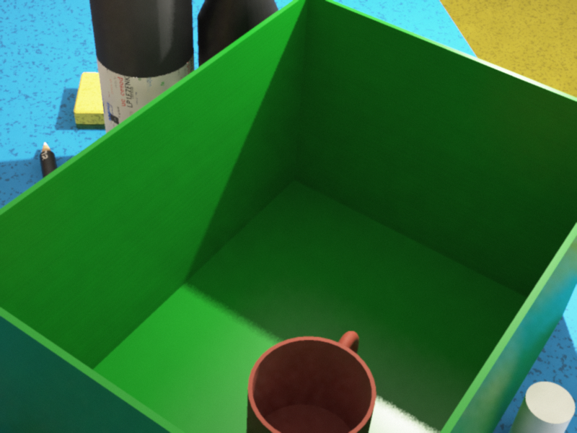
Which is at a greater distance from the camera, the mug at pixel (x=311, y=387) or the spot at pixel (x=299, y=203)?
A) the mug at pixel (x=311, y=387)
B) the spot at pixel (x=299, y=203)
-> B)
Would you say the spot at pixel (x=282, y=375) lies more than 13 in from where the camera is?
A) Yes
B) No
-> A)
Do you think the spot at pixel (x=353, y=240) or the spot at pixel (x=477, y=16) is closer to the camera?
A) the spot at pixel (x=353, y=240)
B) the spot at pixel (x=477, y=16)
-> A)
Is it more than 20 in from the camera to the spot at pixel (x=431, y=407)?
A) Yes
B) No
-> A)
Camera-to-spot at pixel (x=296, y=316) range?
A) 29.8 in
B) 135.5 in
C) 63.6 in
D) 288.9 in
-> A)
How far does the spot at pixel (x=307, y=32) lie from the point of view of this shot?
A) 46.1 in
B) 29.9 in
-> B)
